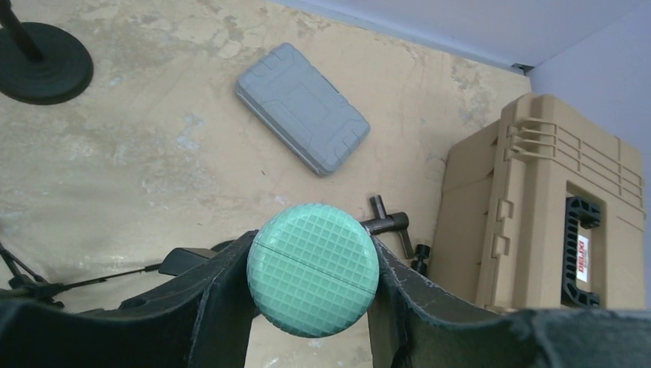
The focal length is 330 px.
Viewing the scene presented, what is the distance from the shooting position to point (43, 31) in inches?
16.37

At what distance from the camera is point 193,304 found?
73mm

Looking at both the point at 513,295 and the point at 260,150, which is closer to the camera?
the point at 513,295

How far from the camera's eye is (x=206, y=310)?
0.252 ft

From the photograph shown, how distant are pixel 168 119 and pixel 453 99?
0.544 m

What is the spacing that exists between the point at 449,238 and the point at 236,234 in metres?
0.331

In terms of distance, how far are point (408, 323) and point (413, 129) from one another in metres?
0.600

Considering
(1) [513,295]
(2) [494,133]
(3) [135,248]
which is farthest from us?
(2) [494,133]

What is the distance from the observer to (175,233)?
0.435m

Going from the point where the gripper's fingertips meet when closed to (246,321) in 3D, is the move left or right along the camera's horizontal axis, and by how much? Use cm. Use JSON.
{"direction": "left", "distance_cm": 2.2}

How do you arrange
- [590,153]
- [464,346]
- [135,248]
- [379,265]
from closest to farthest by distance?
[464,346]
[379,265]
[135,248]
[590,153]

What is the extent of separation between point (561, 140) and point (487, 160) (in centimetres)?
10.2

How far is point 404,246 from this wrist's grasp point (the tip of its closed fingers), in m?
0.426

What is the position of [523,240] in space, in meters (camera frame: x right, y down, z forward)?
(0.233, 0.065, 0.397)

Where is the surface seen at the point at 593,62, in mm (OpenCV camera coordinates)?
(567, -268, 702)

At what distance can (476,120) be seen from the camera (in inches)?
27.55

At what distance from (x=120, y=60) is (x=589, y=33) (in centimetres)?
90.1

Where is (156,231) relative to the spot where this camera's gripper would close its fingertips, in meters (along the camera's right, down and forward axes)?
(-0.219, 0.034, 0.278)

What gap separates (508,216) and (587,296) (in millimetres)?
124

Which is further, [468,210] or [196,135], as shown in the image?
[468,210]

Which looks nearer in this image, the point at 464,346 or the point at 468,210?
the point at 464,346

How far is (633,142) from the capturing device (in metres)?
0.622

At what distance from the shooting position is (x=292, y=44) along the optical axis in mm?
572

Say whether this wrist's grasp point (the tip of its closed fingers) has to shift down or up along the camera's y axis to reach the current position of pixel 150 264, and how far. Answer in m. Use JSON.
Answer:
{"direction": "down", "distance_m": 0.075}

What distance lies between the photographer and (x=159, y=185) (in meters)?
0.440

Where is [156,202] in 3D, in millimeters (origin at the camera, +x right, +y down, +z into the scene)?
(-231, 21, 434)

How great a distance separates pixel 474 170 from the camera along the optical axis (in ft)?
1.768
